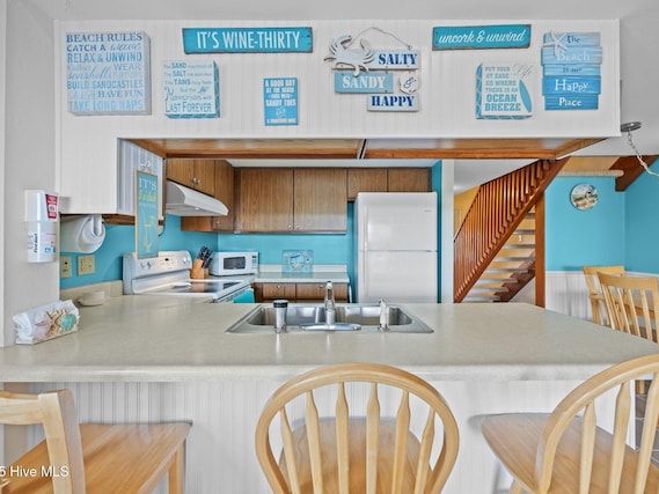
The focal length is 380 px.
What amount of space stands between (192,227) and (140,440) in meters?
2.52

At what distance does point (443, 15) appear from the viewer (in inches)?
57.3

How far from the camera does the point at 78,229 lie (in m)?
1.76

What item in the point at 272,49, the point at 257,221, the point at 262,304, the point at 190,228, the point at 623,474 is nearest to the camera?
the point at 623,474

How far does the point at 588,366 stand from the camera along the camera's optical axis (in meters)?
1.05

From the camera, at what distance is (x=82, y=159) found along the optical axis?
152 centimetres

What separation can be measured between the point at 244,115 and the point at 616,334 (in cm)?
163

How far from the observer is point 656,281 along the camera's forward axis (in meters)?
2.42

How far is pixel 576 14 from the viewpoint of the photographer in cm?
144

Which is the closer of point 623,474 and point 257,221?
point 623,474

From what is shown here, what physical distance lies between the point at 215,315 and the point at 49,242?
2.29ft

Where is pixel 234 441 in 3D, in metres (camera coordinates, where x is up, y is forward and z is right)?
(-0.68, 1.34, -0.33)

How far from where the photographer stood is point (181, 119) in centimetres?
153

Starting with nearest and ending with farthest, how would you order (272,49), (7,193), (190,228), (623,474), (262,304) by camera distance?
(623,474), (7,193), (272,49), (262,304), (190,228)

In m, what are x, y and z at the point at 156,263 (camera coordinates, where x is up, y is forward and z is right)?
(-0.12, 2.83, -1.28)

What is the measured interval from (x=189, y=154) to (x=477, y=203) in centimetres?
531

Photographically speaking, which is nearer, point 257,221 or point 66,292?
point 66,292

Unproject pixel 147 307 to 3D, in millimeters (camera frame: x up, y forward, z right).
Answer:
(-322, 2040, -971)

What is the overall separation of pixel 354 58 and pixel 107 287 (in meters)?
1.97

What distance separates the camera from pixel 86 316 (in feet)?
5.78

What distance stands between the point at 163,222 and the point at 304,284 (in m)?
1.41

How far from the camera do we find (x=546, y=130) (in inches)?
59.3
